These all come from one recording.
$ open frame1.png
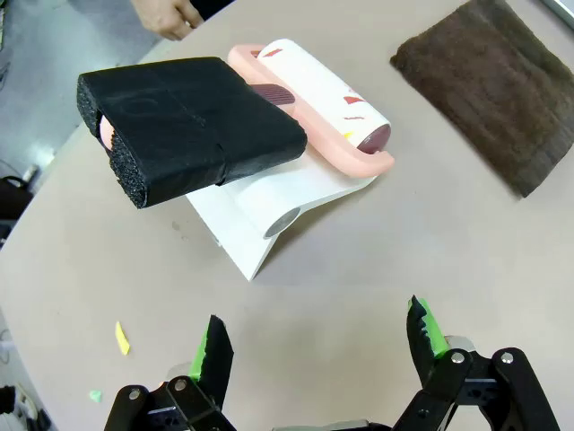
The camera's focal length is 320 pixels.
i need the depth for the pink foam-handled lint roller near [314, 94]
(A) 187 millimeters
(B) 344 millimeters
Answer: A
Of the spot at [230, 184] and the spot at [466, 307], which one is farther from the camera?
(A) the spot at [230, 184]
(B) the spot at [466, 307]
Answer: B
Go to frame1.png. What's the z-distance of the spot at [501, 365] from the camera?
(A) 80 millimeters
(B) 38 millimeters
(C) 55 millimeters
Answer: A
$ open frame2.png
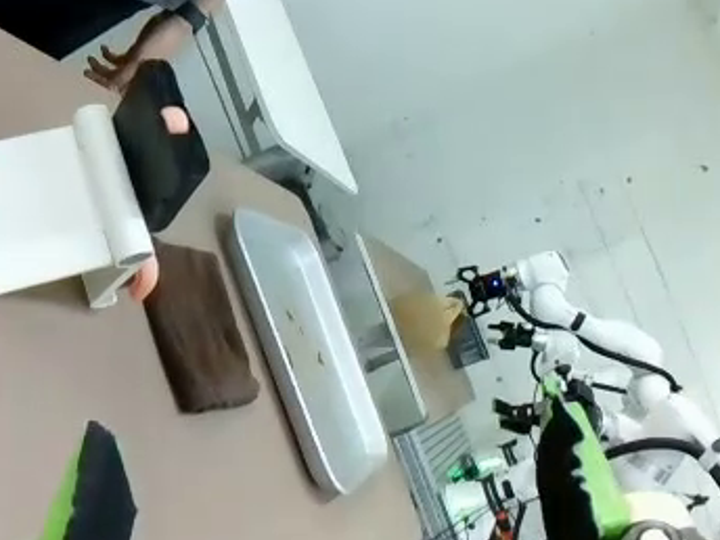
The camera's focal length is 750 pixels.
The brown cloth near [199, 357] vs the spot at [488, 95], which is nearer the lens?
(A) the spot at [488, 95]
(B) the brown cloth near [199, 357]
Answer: B
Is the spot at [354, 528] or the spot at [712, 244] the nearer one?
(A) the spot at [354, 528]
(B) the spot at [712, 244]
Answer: A
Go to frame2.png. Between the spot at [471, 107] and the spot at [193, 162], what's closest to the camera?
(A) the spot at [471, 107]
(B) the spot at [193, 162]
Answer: B
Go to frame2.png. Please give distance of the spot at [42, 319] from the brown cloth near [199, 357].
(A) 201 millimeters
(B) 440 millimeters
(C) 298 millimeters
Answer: A
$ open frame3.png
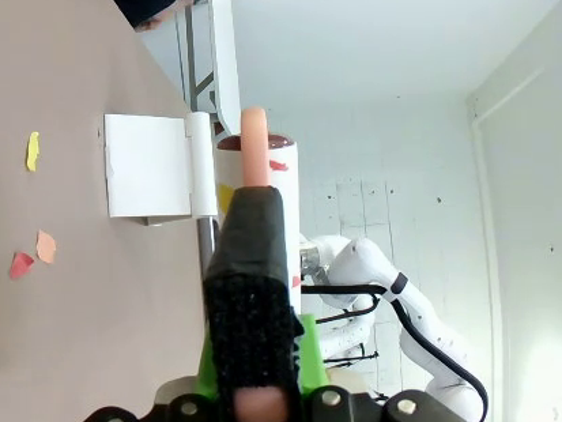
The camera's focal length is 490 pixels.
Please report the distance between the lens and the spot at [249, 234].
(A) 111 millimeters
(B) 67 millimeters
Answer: A
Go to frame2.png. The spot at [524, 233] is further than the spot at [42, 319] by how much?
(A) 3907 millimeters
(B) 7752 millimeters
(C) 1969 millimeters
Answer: A
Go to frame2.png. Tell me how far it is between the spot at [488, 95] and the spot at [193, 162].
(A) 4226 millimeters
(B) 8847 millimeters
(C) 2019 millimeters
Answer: A
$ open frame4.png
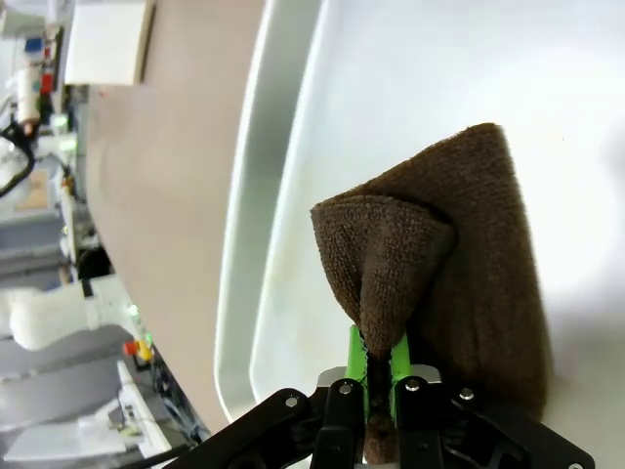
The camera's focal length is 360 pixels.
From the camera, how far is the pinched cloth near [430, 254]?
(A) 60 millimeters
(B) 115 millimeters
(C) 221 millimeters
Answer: B
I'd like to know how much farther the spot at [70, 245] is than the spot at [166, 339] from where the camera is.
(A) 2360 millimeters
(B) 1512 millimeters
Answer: B
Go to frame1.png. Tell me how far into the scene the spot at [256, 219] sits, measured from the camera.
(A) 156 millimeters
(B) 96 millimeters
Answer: A
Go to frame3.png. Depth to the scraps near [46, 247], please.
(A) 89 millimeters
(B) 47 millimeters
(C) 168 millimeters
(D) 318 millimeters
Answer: D
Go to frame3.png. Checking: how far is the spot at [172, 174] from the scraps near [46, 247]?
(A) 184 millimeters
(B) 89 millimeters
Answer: A
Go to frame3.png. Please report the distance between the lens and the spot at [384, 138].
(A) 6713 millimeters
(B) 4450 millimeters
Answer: B
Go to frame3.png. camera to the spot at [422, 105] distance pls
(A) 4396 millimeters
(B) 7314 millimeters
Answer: A
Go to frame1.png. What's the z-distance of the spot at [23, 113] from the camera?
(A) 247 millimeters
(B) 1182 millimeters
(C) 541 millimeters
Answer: B
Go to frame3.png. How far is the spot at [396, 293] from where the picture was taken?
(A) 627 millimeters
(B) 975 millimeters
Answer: B
